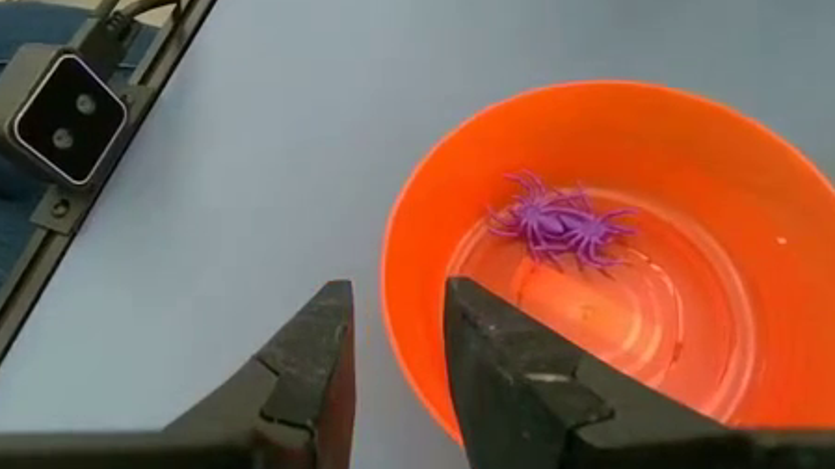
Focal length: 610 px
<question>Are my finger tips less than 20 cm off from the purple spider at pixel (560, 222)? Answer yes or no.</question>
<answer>Yes</answer>
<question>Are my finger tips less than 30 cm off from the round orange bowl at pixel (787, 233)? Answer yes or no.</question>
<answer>Yes</answer>
